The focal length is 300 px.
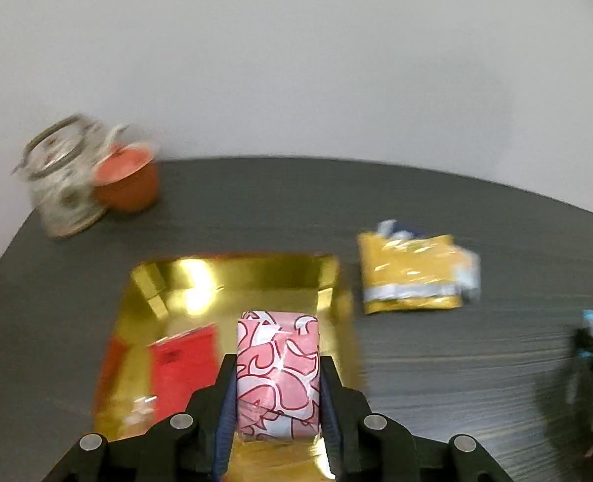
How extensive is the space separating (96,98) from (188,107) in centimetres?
15.3

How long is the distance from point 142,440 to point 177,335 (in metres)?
0.191

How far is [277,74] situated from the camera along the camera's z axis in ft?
1.170

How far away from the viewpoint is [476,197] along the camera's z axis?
425 millimetres

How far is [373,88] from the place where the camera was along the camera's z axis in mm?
364

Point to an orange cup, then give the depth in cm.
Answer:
(126, 181), 30.6 cm

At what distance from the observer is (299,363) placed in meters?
0.104

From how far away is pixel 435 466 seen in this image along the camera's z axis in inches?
2.19

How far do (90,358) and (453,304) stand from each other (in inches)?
14.21

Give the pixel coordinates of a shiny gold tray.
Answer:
(225, 275)

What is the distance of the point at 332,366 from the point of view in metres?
0.105

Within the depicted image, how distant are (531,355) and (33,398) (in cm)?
52.0

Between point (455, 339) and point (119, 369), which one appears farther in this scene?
point (455, 339)

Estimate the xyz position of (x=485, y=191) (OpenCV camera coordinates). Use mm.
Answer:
(320, -94, 443)

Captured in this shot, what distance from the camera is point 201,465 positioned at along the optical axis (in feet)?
0.183

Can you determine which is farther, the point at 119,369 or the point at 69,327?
the point at 69,327

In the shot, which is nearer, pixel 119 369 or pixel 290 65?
pixel 119 369

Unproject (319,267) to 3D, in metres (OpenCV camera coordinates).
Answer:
(0.019, 0.021, 0.248)

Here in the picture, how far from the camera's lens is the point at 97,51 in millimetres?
301

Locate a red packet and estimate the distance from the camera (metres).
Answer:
(181,370), 0.203 metres

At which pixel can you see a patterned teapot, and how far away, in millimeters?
(64, 181), 290 millimeters
